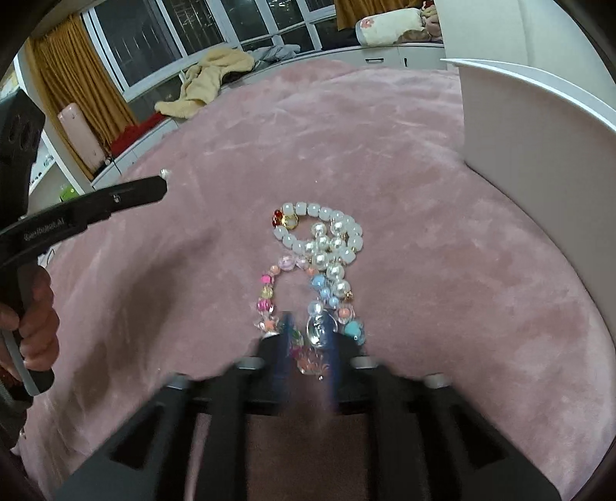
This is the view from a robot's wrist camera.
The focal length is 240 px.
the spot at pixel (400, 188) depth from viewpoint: 167mm.
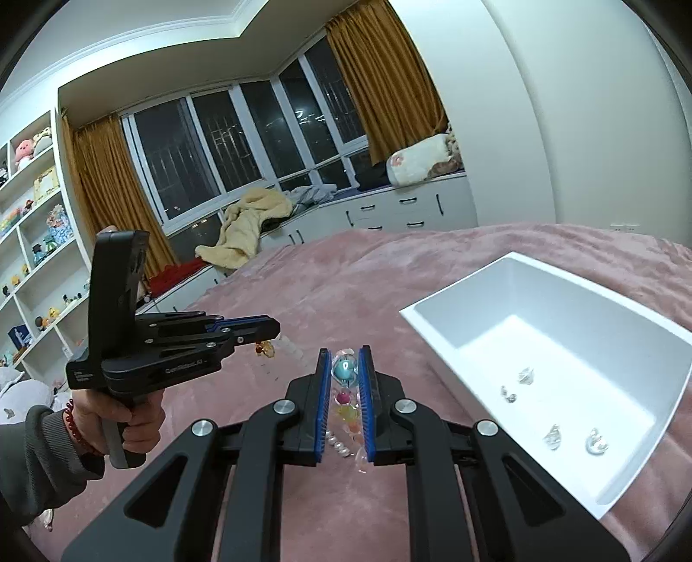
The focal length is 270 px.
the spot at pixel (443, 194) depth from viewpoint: 1441mm.
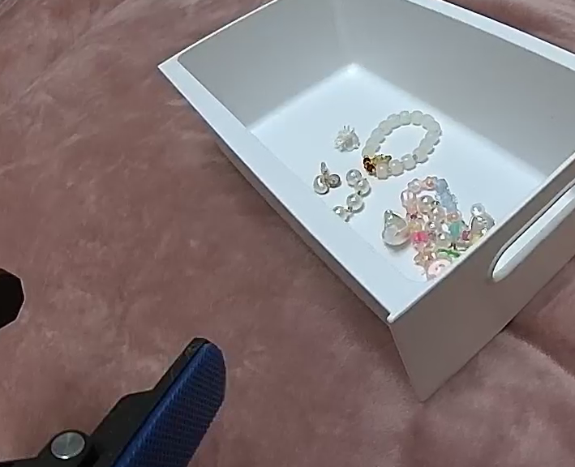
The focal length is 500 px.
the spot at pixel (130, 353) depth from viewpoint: 334mm.
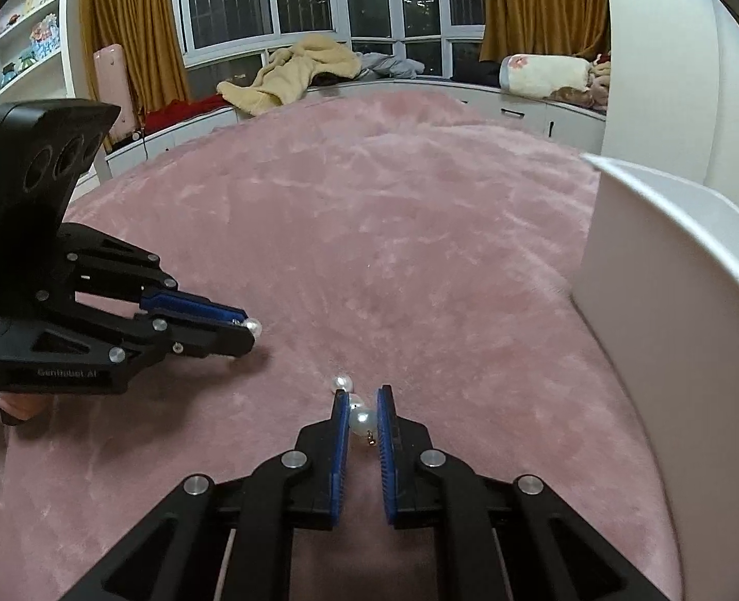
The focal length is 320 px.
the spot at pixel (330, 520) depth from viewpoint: 60mm.
